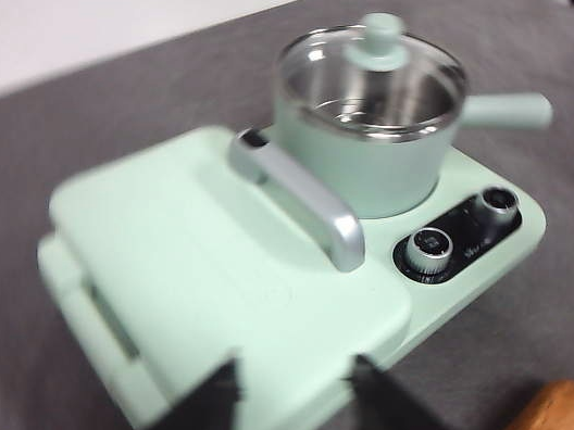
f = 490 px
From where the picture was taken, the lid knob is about 38 cm away.
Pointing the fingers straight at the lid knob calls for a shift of 6 cm right and 8 cm up.
